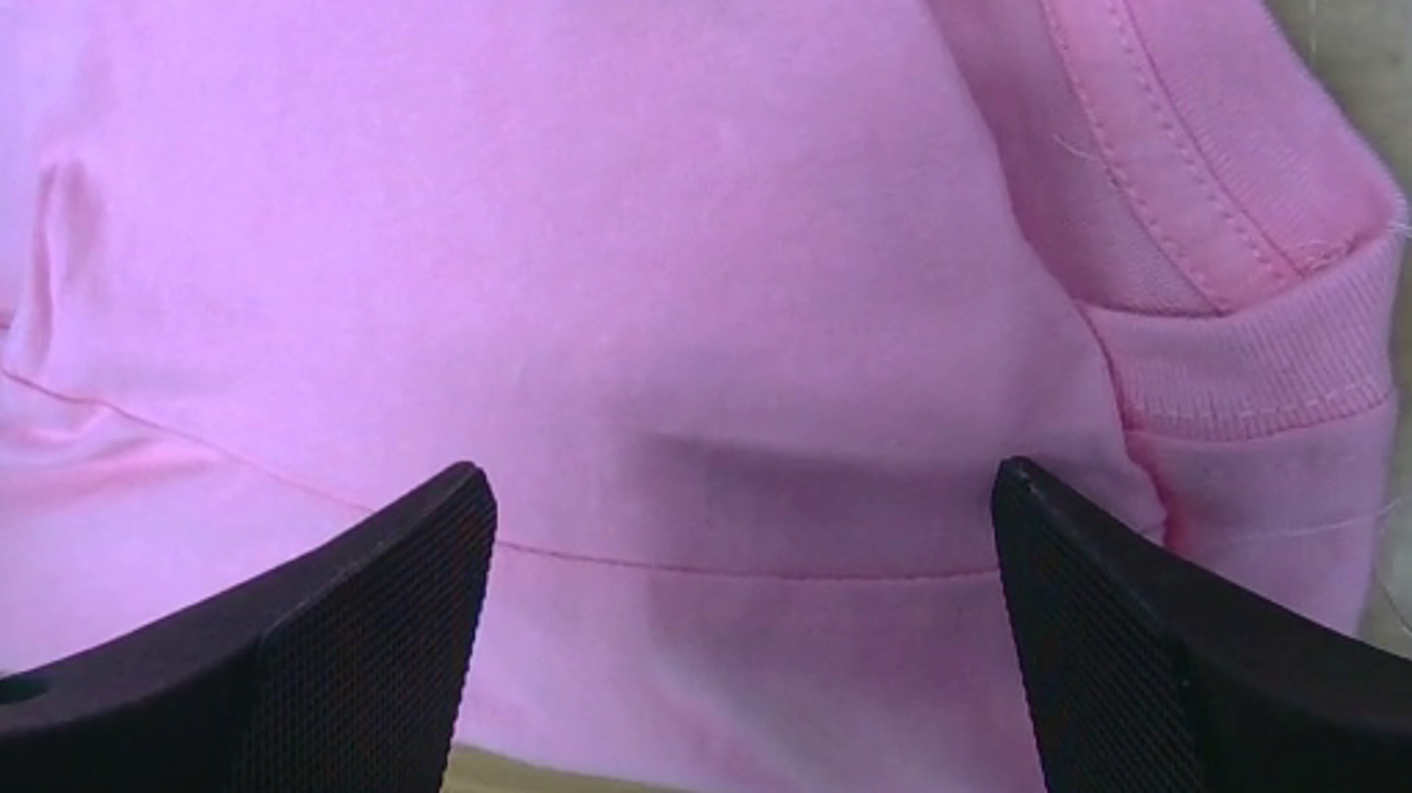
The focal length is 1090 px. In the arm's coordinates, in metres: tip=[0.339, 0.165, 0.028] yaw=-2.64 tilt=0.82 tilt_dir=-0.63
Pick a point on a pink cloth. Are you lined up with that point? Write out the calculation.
Pink cloth: at (526, 89)
Where the gripper would land, going straight down: (772, 468)
Offset right in the image ≈ -0.040 m
Offset up in the image ≈ 0.056 m
Image right, in the arm's axes = (cos(yaw), sin(yaw)) = (cos(-2.64), sin(-2.64)) = (-0.877, -0.481)
Image up, in the arm's axes = (-sin(yaw), cos(yaw)) = (0.481, -0.877)
Move = offset right × image right + offset up × image up = -0.040 × (-0.877, -0.481) + 0.056 × (0.481, -0.877) = (0.062, -0.030) m
Target = tip + move = (0.339, 0.165) + (0.062, -0.030) = (0.401, 0.135) m
Length of the move = √(0.062² + (-0.030)²) = 0.069 m
Lined up (within 0.02 m)? 0.069 ≥ 0.02, so no
